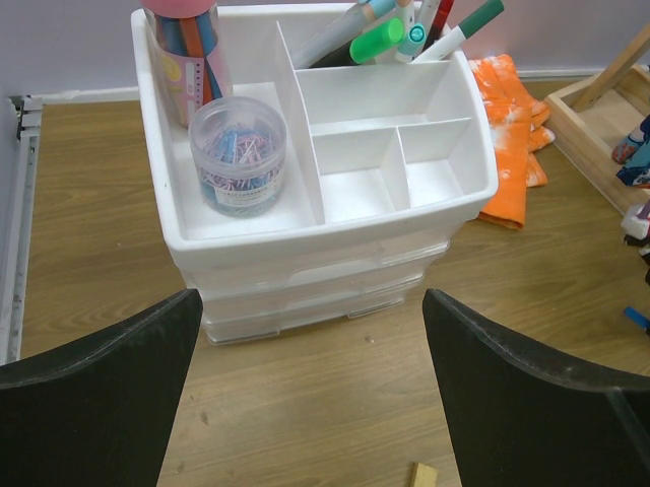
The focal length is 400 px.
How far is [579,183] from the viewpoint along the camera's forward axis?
62.5 centimetres

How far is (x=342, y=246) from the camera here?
0.289 meters

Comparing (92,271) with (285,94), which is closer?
(285,94)

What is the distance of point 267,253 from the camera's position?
0.868 ft

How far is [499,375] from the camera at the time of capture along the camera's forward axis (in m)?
0.086

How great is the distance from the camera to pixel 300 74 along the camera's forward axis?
277 mm

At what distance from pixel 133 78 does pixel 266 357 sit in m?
0.452

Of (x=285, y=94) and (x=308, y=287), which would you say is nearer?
(x=285, y=94)

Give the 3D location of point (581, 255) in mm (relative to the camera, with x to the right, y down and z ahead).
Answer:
(362, 10, 562)

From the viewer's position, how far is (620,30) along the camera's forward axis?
705 millimetres

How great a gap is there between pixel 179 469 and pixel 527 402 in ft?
1.300

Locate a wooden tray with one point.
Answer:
(594,122)

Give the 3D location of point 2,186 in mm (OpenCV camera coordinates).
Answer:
(-410, -78, 496)

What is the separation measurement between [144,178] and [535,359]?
1.730ft

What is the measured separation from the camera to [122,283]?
44.8 cm

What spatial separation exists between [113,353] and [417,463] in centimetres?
39.5

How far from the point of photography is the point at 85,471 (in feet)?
0.262

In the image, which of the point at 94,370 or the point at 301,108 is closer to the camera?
the point at 94,370
